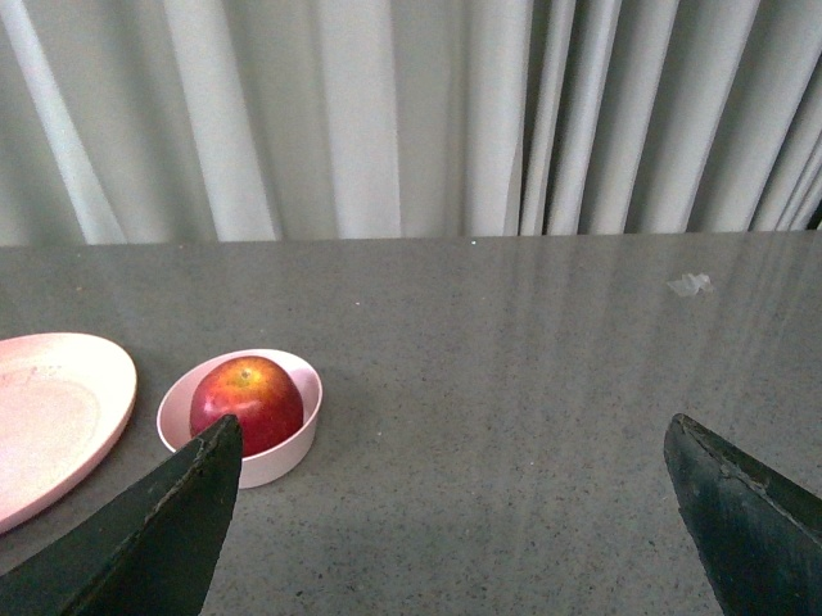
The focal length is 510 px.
[request] What is the projected distance from the fingertips to the bowl near (287, 456) along the approach direction?
[reply] 18.9 centimeters
[request] Left or right of the claw is the bowl near (287, 456)?
[reply] left
